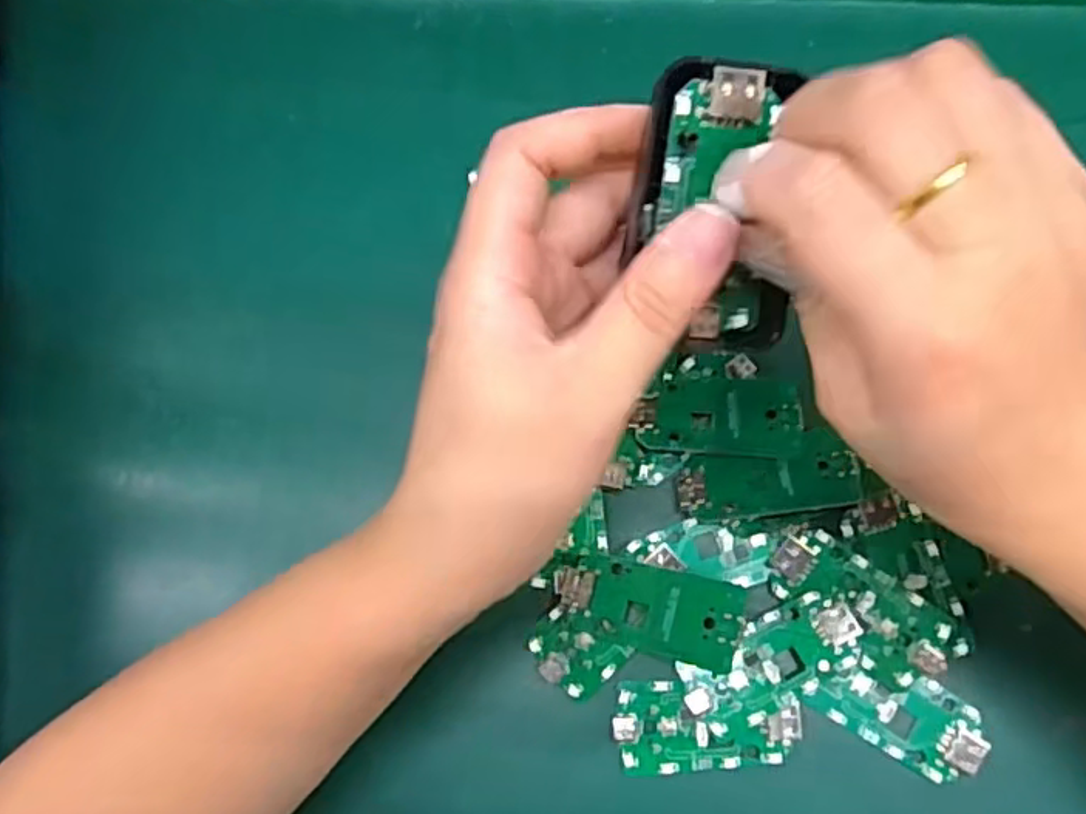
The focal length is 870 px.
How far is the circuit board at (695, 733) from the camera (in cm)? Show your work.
Endpoints: (611, 727), (803, 727)
Real span ≈ 6.8 cm
Span in the image = 803 - 611 = 192 px
Distance = focal length × real span / span in the image = 870 × 6.8 / 192 = 30.8 cm
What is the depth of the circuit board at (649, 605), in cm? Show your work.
Endpoints: (553, 584), (742, 632)
Real span ≈ 6.9 cm
Span in the image = √((742 - 553)² + (632 - 584)²) = 195 px
Distance = focal length × real span / span in the image = 870 × 6.9 / 195 = 30.8 cm
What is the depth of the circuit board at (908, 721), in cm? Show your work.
Endpoints: (821, 676), (979, 772)
Real span ≈ 6.4 cm
Span in the image = √((979 - 821)² + (772 - 676)²) = 185 px
Distance = focal length × real span / span in the image = 870 × 6.4 / 185 = 30.1 cm
